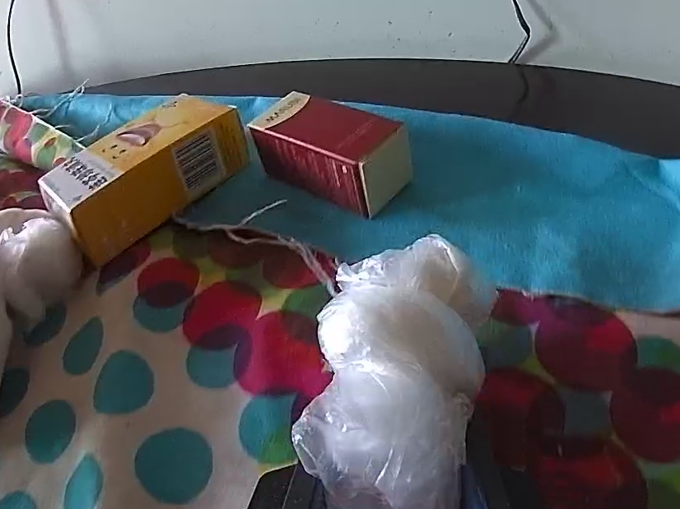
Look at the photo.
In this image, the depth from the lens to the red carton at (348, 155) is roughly 17 cm.
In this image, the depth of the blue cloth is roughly 18 cm.
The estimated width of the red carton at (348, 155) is 4 cm.
